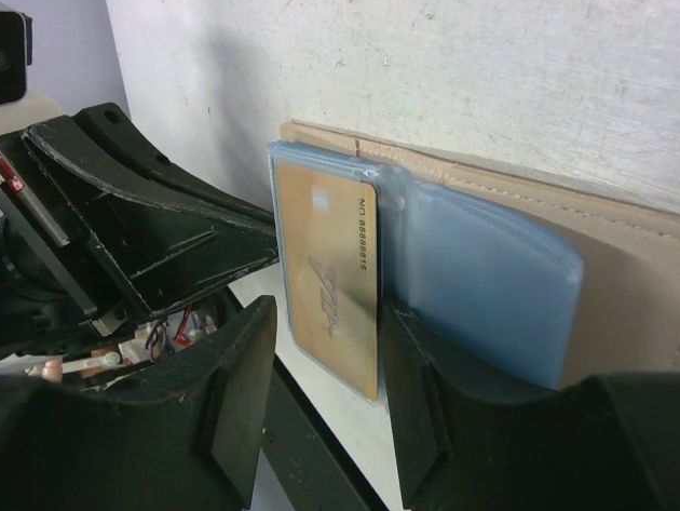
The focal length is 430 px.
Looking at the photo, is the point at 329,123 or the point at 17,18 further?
the point at 17,18

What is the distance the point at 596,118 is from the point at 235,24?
7.21 inches

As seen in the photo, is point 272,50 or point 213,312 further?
point 213,312

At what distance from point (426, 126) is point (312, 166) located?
47mm

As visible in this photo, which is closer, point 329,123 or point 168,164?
point 329,123

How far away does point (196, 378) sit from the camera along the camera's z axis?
0.250 ft

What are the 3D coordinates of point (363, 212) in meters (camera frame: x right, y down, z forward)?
(0.007, -0.013, 0.133)

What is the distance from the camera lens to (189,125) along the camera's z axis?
322 mm

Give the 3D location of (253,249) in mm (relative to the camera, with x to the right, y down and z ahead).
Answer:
(-40, -3, 198)

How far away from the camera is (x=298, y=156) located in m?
0.154

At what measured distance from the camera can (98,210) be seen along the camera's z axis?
195mm

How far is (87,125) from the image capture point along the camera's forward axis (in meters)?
0.198

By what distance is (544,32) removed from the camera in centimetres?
8.4

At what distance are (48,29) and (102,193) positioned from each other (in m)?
0.488

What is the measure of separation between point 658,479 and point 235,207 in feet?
0.616

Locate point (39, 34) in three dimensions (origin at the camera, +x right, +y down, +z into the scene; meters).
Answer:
(-0.377, -0.277, 0.522)

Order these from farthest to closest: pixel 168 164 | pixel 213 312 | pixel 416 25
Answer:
1. pixel 213 312
2. pixel 168 164
3. pixel 416 25

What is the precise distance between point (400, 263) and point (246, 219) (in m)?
0.090

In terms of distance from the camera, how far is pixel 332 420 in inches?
9.23

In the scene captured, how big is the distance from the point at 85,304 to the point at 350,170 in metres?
0.149

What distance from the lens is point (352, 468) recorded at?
239 mm

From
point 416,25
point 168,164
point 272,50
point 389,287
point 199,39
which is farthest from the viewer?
point 199,39

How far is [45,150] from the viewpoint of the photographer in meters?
0.178
